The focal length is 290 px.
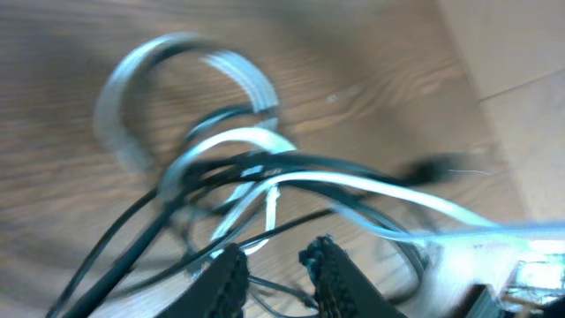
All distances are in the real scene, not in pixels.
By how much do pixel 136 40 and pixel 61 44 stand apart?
2.80 inches

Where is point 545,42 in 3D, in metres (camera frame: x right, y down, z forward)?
(0.590, -0.264, 0.643)

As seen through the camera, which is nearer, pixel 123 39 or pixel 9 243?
pixel 9 243

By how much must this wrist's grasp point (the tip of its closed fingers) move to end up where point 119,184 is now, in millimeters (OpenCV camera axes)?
(-163, -9, 187)

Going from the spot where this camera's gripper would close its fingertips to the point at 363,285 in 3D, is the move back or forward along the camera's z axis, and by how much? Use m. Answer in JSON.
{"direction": "back", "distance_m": 0.030}

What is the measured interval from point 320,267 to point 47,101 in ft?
1.029

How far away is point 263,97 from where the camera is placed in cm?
39.9

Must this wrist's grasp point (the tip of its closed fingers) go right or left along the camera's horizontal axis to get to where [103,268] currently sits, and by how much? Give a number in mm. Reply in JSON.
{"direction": "left", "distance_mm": 165}

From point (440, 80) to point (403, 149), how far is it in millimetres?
264

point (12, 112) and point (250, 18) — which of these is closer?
point (12, 112)

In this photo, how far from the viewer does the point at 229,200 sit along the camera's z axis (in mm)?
337

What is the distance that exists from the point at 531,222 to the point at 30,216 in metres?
1.010

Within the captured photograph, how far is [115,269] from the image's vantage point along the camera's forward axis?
264mm

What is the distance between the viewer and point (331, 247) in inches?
3.34

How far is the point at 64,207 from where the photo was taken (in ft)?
0.837

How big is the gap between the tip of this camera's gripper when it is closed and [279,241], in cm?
27.2

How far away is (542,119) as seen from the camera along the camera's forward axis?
69.0 cm

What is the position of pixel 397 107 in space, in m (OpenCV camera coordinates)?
(0.221, -0.102, 0.558)

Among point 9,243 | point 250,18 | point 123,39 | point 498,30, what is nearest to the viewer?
point 9,243

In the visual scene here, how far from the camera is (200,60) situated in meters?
0.361

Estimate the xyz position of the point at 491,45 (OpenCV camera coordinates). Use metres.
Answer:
(0.522, -0.288, 0.716)

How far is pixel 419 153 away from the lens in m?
0.560

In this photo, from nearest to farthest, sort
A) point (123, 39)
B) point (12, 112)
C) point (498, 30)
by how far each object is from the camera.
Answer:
1. point (12, 112)
2. point (123, 39)
3. point (498, 30)

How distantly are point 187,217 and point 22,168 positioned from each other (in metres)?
0.149

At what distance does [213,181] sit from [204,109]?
8.9 cm

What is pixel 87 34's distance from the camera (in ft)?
0.984

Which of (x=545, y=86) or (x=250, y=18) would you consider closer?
(x=250, y=18)
